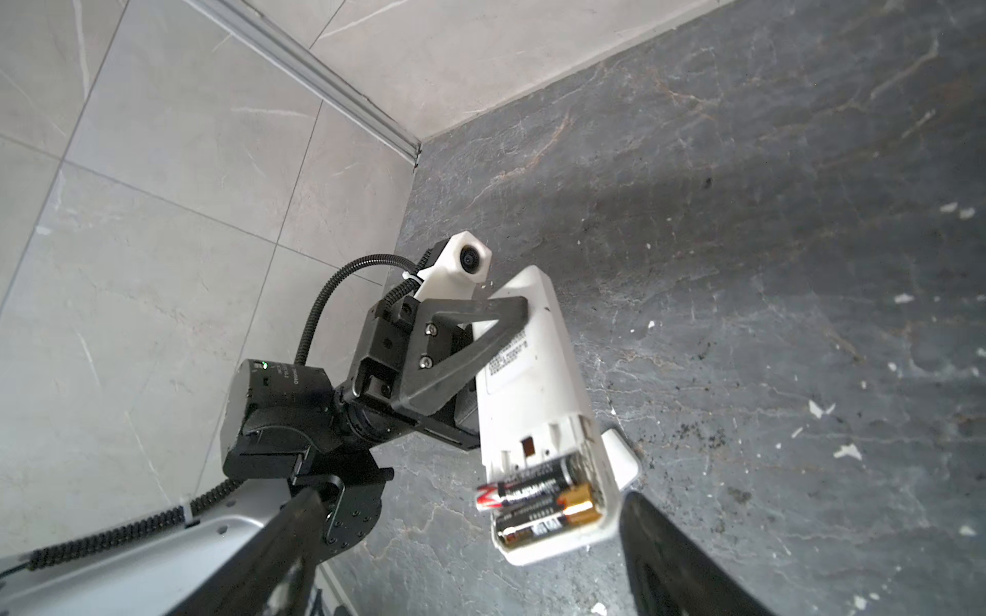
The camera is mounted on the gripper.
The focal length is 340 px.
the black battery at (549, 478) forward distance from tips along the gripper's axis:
2 cm
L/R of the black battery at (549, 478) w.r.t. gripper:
right
